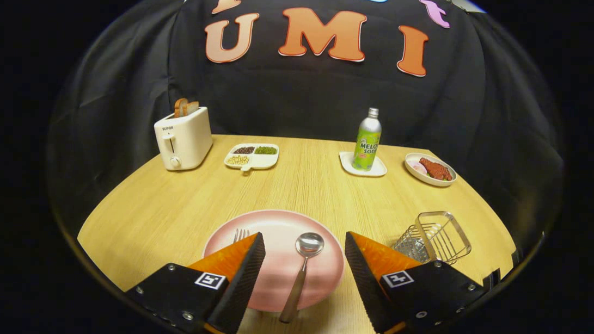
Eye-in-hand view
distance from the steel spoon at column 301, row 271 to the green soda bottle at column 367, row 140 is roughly 36.8 centimeters
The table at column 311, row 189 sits 40.2 centimeters from the camera.
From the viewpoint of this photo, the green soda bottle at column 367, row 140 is 42.3 centimeters away.
